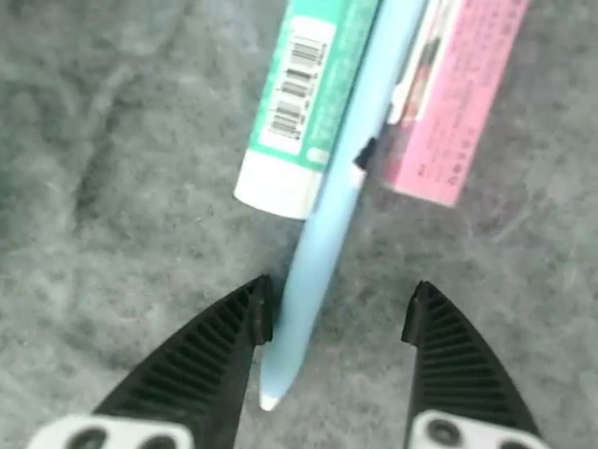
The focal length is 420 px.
What's the distance to the light-blue pen at 322,215 from the camera position? Use a full sentence.
Judging by eye, the light-blue pen at 322,215 is 0.108 m from the camera.

How far is the spot at 393,217 from the light-blue pen at 322,215? Use a full sentence.
The spot at 393,217 and the light-blue pen at 322,215 sit about 0.023 m from each other.

What is the direct line distance between the spot at 280,20 and the spot at 25,352? Use a full sentence.
The spot at 25,352 lies at a distance from the spot at 280,20 of about 0.115 m.

Please report the distance between the lens and the spot at 25,352. Use a full sentence.
Along the camera's viewing axis, the spot at 25,352 is 0.119 m out.

Not the pixel distance, the real one: how far is the spot at 566,64 from the spot at 434,30? Use a full sentence.
The spot at 566,64 and the spot at 434,30 sit about 0.042 m from each other.

